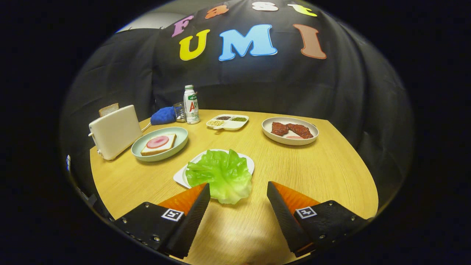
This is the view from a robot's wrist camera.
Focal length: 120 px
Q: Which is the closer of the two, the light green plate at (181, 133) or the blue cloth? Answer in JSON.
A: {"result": "light green plate"}
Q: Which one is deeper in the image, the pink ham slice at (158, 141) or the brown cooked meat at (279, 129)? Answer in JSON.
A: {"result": "brown cooked meat"}
